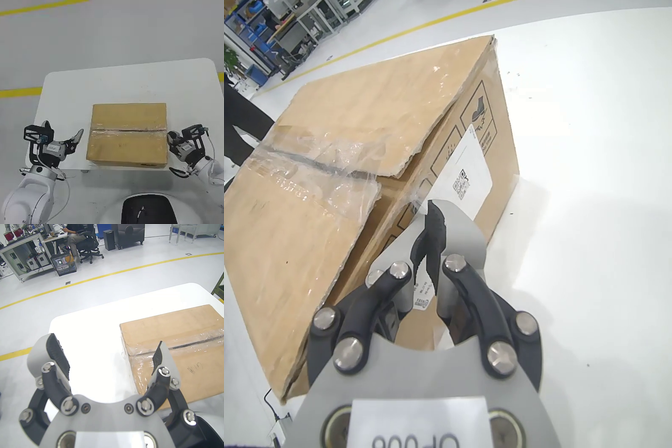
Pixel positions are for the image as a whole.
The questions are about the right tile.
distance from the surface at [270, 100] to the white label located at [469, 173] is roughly 222.0 in
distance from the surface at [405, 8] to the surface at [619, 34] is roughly 137.0 in
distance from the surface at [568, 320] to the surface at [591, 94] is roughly 11.0 in
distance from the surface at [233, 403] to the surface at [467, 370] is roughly 79.4 in
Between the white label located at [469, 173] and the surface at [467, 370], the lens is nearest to the surface at [467, 370].
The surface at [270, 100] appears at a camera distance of 141.7 in.
